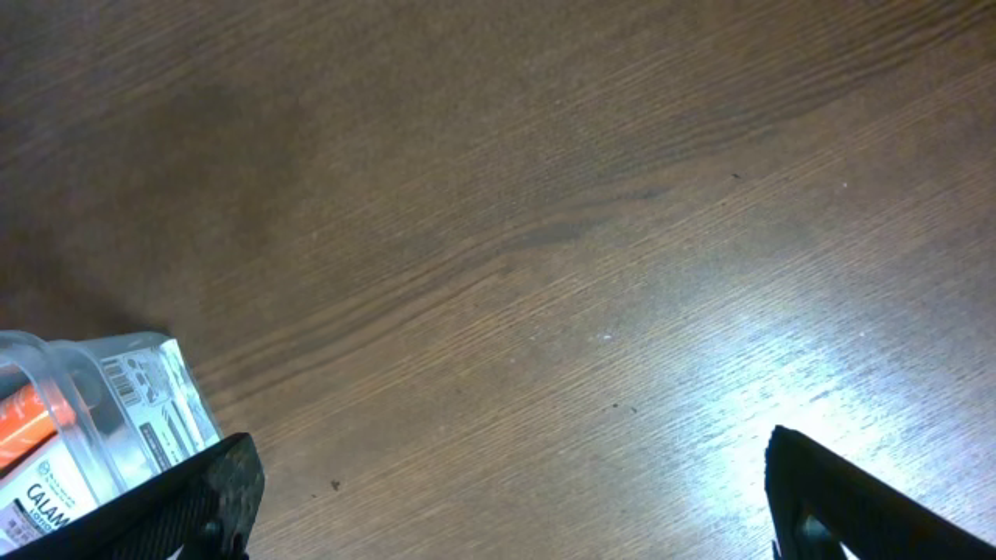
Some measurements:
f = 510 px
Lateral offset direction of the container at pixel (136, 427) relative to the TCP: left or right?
Left
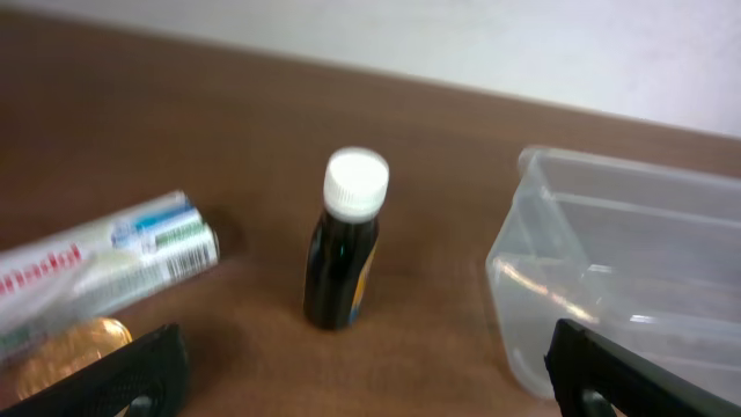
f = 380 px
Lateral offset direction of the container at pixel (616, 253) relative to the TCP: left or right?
Right
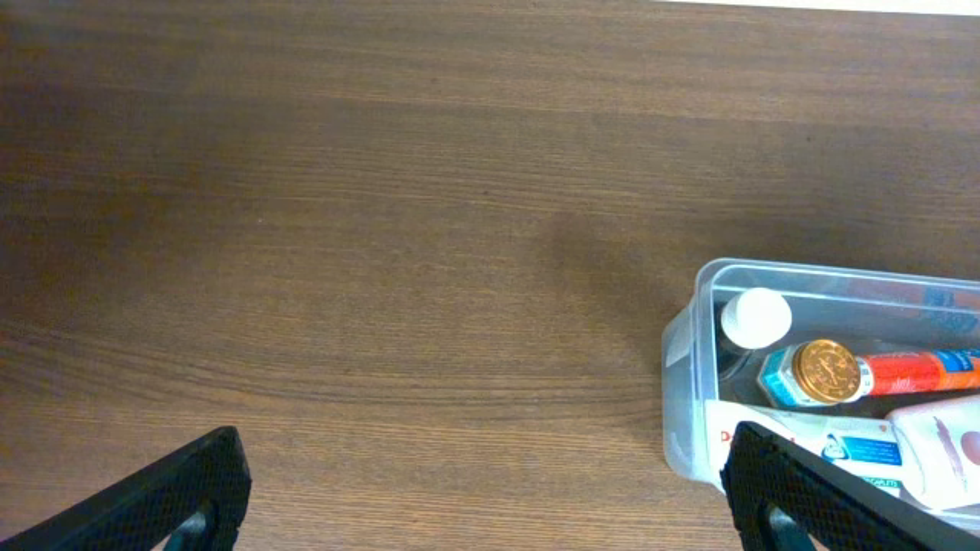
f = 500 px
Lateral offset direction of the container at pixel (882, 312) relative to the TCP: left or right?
Right
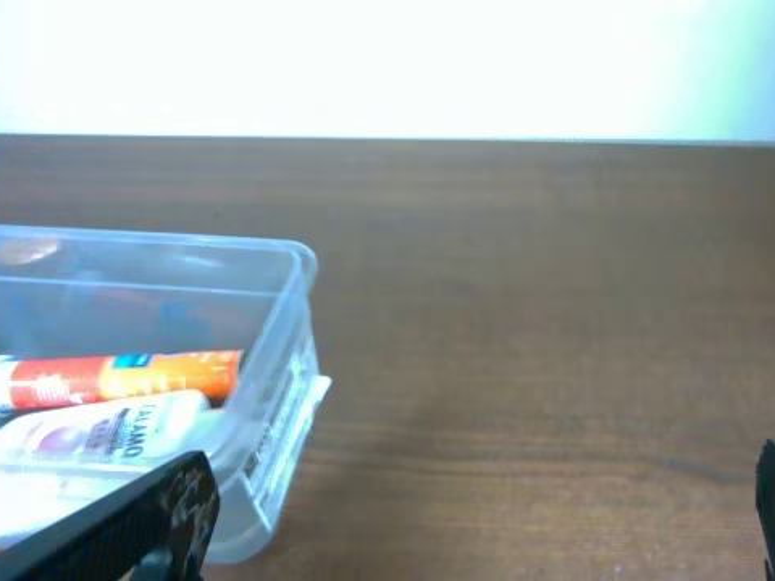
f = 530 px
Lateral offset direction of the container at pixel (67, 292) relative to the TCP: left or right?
Left
